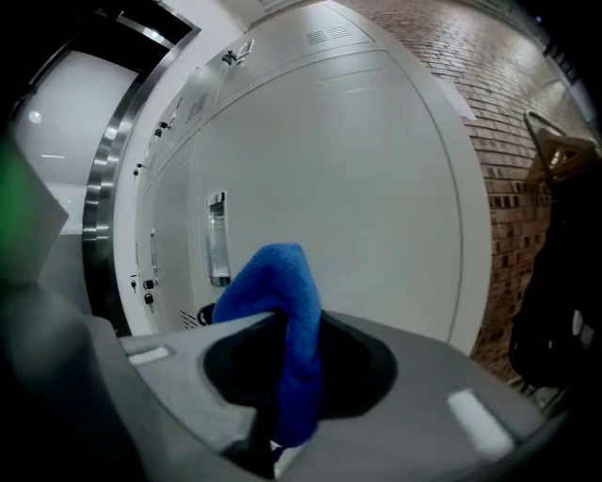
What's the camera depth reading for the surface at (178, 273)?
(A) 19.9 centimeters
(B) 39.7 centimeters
A
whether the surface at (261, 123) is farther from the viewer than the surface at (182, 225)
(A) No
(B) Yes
A
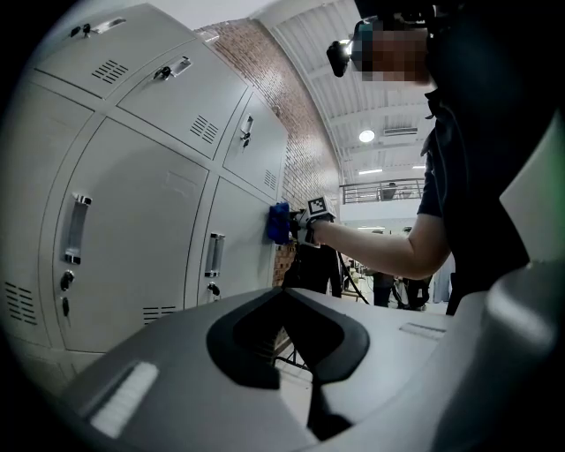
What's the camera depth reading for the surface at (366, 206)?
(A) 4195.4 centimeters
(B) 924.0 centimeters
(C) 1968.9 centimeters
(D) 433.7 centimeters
D
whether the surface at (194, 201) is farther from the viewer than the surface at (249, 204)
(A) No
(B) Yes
A
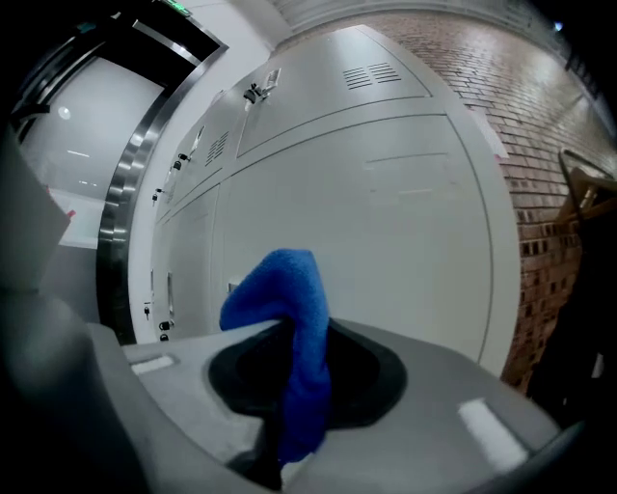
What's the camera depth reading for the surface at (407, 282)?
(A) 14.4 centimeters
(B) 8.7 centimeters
B
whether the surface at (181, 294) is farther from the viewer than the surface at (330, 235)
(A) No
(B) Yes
B
